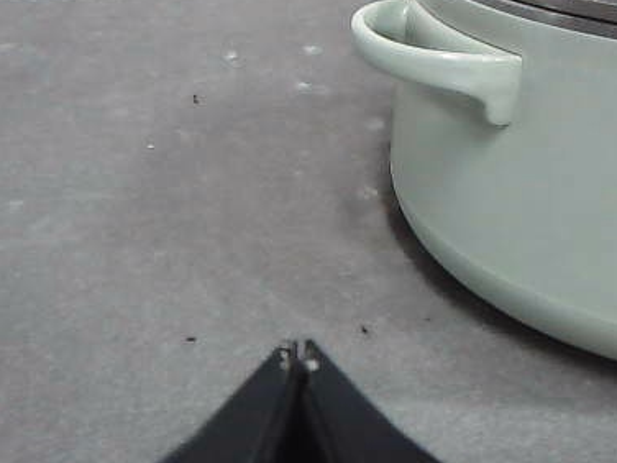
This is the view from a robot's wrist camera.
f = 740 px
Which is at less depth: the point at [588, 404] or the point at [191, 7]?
the point at [588, 404]
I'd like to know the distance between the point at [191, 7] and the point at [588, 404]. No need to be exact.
0.52 m
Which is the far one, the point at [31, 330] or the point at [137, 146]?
the point at [137, 146]
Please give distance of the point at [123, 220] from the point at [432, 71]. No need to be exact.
0.20 m
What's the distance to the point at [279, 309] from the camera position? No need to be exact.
0.32 m
